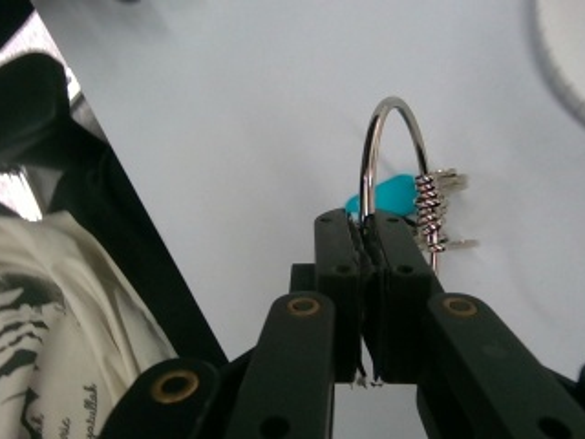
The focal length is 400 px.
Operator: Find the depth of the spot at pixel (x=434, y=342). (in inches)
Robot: Close to 2.6 inches.
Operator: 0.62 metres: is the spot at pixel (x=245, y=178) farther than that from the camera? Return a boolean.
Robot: False
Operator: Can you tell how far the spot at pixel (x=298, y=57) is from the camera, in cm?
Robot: 25.0 centimetres.
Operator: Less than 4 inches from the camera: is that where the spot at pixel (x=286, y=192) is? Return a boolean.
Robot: False
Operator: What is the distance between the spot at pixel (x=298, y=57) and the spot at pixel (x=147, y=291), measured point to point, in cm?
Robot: They're about 25.9 centimetres apart.
